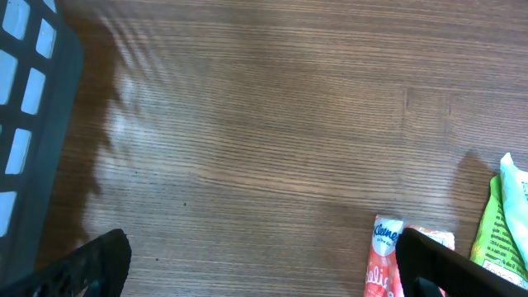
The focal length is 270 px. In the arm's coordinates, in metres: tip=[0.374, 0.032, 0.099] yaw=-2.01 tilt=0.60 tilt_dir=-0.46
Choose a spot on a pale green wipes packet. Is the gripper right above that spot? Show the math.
Pale green wipes packet: at (496, 255)
Where the gripper would land: (261, 213)
Gap right in the picture ≈ 0.169 m
Gap up in the picture ≈ -0.027 m
Picture right, in the arm's axes = (cos(yaw), sin(yaw)) = (cos(-2.01), sin(-2.01)) = (-0.425, -0.905)
Picture up, in the arm's axes = (-sin(yaw), cos(yaw)) = (0.905, -0.425)
Move = gap right · picture right + gap up · picture up = 0.169 · (-0.425, -0.905) + (-0.027) · (0.905, -0.425) = (-0.096, -0.141) m
Goal = tip + move = (0.374, 0.032) + (-0.096, -0.141) = (0.278, -0.109) m
Distance to move = √((-0.096)² + (-0.141)²) = 0.171 m
Lined up (within 0.02 m)? 0.171 ≥ 0.02, so no
